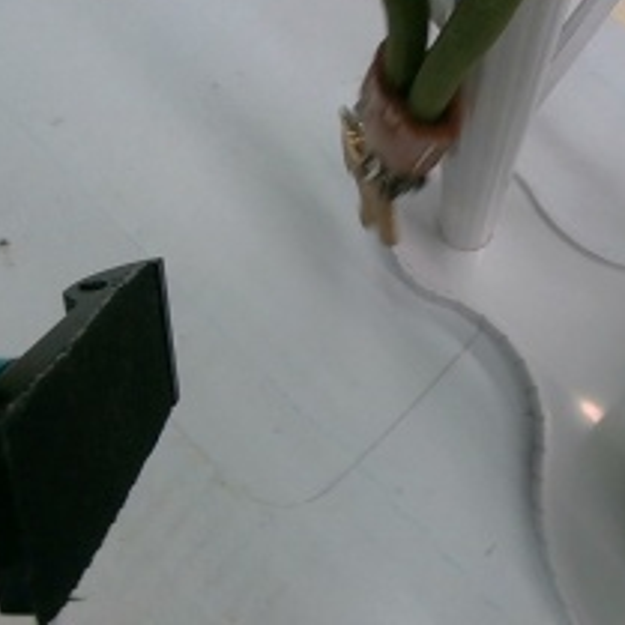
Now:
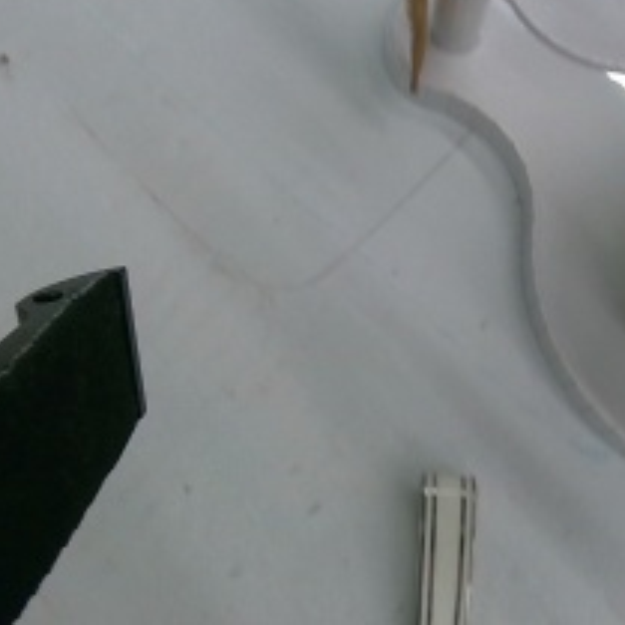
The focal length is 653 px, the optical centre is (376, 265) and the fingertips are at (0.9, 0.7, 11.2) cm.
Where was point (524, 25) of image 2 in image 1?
[535, 210]
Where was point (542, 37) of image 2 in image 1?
[554, 225]
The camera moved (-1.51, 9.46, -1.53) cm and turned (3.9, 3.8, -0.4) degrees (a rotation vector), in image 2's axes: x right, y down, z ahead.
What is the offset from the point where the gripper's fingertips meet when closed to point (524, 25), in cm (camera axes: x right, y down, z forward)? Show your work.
Same point in image 1: (535, 210)
Lens distortion: small
Corrected for the turn = (535, 210) rotated by (-3.9, -3.8, 0.4) degrees = (490, 256)
Parallax in y = 256 - 25 = 231 px
Pixels from centre = 256 - 265 = -9 px
Depth = (focal length * move down - pixels from centre * move ahead) / parallax = (653 * 9.46 - (-9) * (-1.53)) / 231 = (6177.38 - 13.77) / 231 = 6163.61 / 231 = 26.7 cm
Right of the camera = (x - centre x) * depth / focal length = (524 - 376) * 26.7 / 653 = 6.1 cm
Down from the camera = (y - centre y) * depth / focal length = (25 - 265) * 26.7 / 653 = -9.8 cm
From the fingertips = (right, down, depth) - fingertips = (6.1, -9.8, 26.7) - (0.9, 0.7, 11.2) = (5.2, -10.5, 15.5) cm
If I closed now, would that point be between the fingertips? no
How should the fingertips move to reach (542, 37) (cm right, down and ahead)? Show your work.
Same point in image 1: (554, 225)
Lens distortion: small
Corrected for the turn = (554, 225) rotated by (-3.9, -3.8, 0.4) degrees = (508, 271)
Parallax in y = 271 - 37 = 234 px
Pixels from centre = 271 - 265 = 6 px
Depth = (focal length * move down - pixels from centre * move ahead) / parallax = (653 * 9.46 - 6 * (-1.53)) / 234 = (6177.38 - (-9.18)) / 234 = 6186.56 / 234 = 26.4 cm
Right of the camera = (x - centre x) * depth / focal length = (542 - 376) * 26.4 / 653 = 6.7 cm
Down from the camera = (y - centre y) * depth / focal length = (37 - 265) * 26.4 / 653 = -9.2 cm
From the fingertips = (right, down, depth) - fingertips = (6.7, -9.2, 26.4) - (0.9, 0.7, 11.2) = (5.8, -9.9, 15.2) cm
If I closed now, would that point be between the fingertips? no
